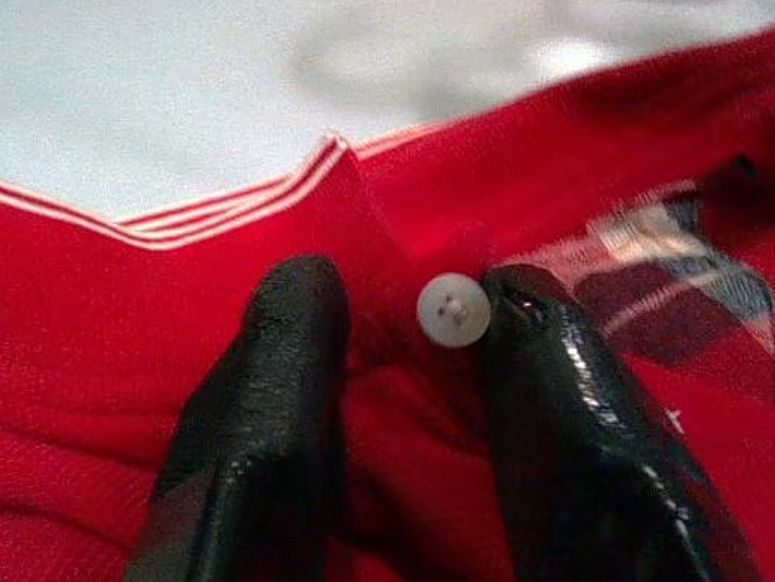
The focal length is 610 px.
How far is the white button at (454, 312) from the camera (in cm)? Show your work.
True size: about 1.0 cm
Opposite edges: (454, 274), (454, 346)
Size in the image = 346 - 274 = 72 px
Distance from the camera = focal length * true size / size in the image = 610 * 1.0 / 72 = 8.5 cm
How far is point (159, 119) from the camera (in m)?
0.20
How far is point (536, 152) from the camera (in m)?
0.13
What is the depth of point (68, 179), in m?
0.18
